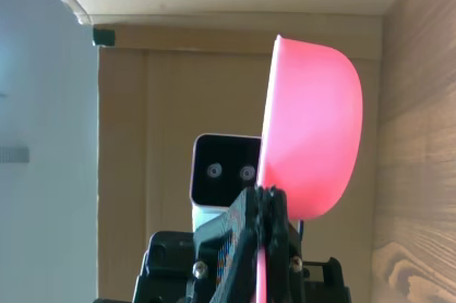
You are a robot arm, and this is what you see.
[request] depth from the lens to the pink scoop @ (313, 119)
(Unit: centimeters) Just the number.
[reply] 11.2
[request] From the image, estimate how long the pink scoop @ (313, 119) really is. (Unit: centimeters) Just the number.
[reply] 6.1
